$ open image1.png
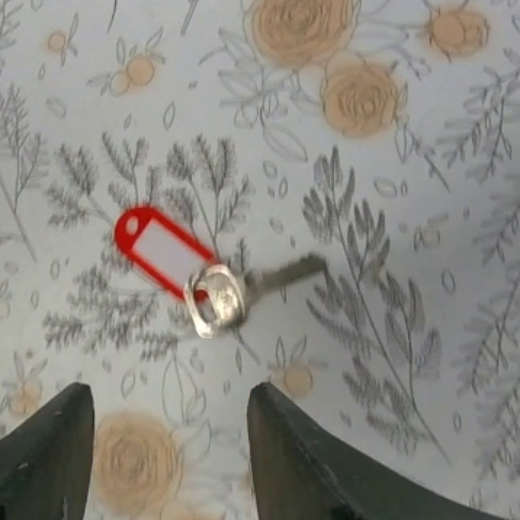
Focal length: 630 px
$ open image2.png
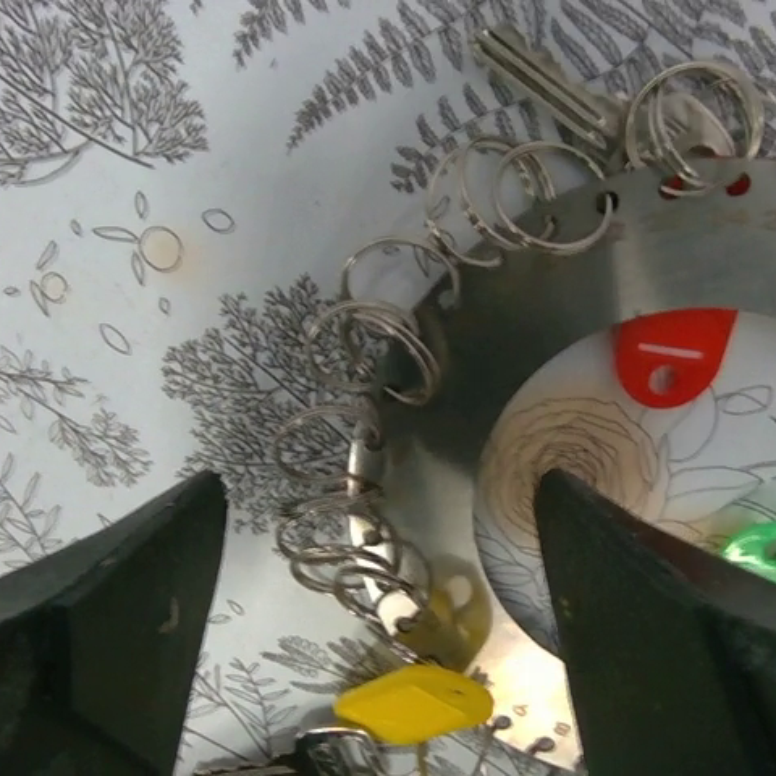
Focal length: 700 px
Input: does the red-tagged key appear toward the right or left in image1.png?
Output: left
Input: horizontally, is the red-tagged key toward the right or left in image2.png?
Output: right
